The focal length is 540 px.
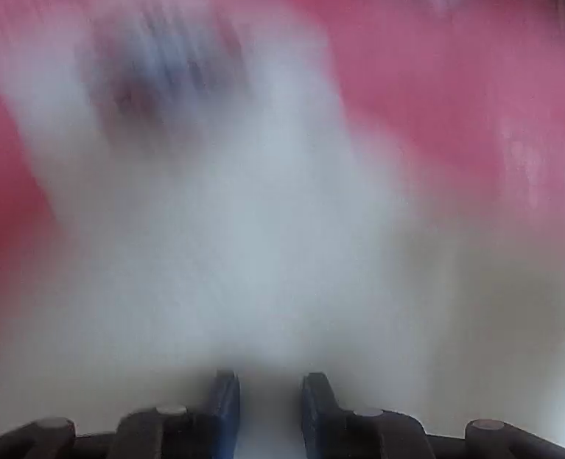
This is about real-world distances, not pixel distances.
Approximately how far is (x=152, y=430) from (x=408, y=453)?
0.139 feet

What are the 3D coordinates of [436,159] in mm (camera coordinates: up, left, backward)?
(44, -96, -333)

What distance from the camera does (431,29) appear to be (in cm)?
48.9

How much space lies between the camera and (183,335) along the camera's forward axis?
149mm

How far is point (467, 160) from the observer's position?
13.20 inches

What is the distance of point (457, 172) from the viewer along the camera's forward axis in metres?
0.326

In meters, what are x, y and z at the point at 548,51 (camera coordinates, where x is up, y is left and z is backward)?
(0.183, -0.269, -0.493)

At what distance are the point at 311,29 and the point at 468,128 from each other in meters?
0.173

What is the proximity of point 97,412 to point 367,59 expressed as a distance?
364mm

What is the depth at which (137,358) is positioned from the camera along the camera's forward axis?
0.145m

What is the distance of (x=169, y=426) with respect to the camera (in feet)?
0.303

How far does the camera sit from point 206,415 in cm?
9.9

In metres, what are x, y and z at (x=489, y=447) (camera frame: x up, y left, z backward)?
(-0.035, -0.033, -0.079)

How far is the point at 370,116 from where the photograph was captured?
0.363m

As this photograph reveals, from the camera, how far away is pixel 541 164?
1.119ft
